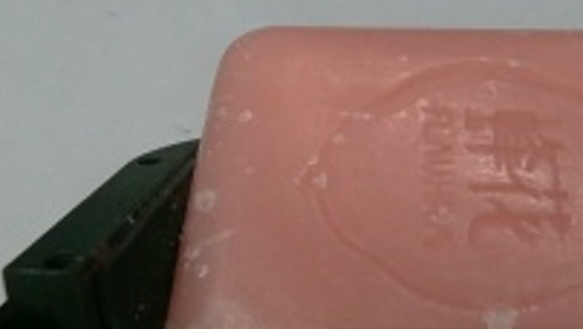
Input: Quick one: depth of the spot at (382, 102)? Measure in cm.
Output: Approximately 8.0 cm
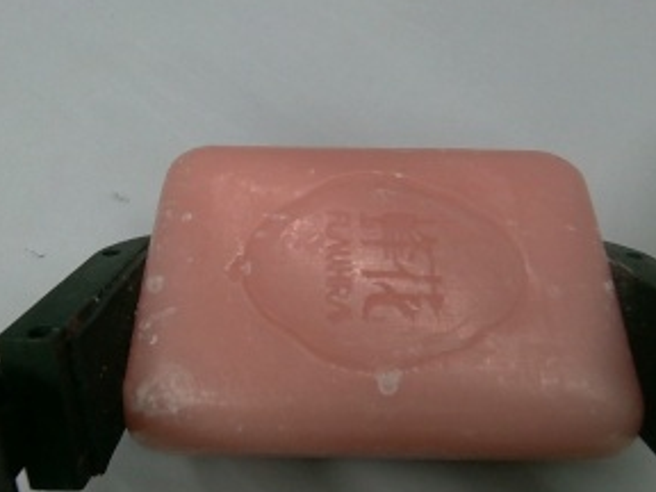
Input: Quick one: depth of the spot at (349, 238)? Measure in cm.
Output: Approximately 7.6 cm
